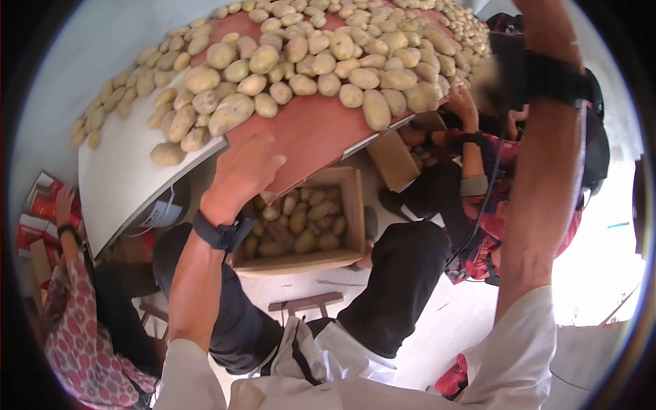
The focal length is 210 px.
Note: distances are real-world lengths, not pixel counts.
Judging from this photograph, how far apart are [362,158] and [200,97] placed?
81.0 centimetres

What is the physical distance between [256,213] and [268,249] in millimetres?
135

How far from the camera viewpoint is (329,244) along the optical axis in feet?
2.482

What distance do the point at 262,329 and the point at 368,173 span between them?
82.8 cm

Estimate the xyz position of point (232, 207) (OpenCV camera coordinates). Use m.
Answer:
(-0.117, 0.000, 0.237)

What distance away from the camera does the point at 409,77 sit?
1.414 feet

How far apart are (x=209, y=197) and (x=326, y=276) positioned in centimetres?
67.8

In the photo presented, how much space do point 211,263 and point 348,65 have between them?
53.6 centimetres

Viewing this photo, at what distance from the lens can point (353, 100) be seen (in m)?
0.446

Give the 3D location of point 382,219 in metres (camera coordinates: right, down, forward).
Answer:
(0.223, 0.050, 0.856)

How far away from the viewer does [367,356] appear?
36.4cm

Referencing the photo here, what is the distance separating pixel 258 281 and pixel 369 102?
28.54 inches

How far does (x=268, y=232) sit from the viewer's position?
2.355 feet

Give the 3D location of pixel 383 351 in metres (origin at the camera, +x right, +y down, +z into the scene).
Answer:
(0.122, 0.316, 0.370)

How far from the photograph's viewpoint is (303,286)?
2.606 feet

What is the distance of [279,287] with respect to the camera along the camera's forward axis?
0.774m

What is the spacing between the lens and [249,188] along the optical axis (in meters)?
0.253

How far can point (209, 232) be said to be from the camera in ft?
0.741
